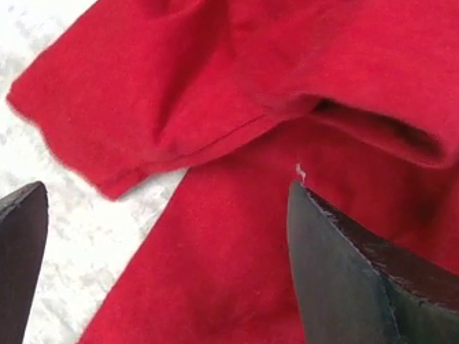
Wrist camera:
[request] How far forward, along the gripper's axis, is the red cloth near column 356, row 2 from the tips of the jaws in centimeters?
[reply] Roughly 4.9 centimetres.
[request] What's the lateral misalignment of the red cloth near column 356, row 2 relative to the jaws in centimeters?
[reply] 5.6 centimetres to the right, roughly.
